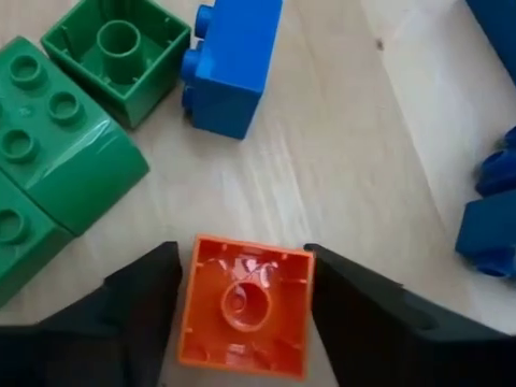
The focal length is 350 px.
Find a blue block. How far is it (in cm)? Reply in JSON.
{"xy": [232, 63], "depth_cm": 9.0}
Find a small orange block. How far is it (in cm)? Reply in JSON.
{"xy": [245, 306], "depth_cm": 8.6}
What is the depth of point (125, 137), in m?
0.097
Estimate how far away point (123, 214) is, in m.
0.109
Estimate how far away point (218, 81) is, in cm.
8.9
